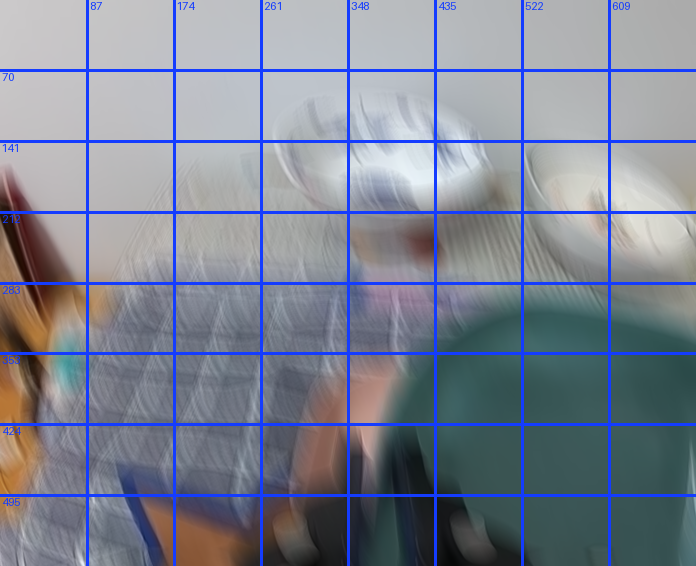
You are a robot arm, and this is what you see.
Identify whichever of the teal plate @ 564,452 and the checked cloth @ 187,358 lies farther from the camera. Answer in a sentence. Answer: Of the teal plate @ 564,452 and the checked cloth @ 187,358, the one sitting further away is the checked cloth.
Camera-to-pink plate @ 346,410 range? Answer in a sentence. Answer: The distance from the camera to the pink plate @ 346,410 is 25.4 cm.
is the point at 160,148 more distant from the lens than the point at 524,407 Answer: yes
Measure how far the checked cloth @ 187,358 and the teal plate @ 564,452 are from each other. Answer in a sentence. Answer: In the real scene, the checked cloth @ 187,358 and the teal plate @ 564,452 are separated by 24.9 cm, point to point.
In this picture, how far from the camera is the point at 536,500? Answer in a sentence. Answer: The point at 536,500 appears at a camera distance of 12.2 cm.
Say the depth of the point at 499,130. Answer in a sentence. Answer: Measured from the camera, the point at 499,130 is 44.5 cm away.
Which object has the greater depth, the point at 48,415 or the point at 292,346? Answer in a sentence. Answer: Between the point at 48,415 and the point at 292,346, the object deeper in the scene is the point at 48,415.
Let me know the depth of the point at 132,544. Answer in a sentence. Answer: The point at 132,544 sits 18.7 cm from the camera.
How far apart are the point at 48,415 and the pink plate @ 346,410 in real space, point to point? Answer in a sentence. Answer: The point at 48,415 and the pink plate @ 346,410 are 41.5 cm apart.
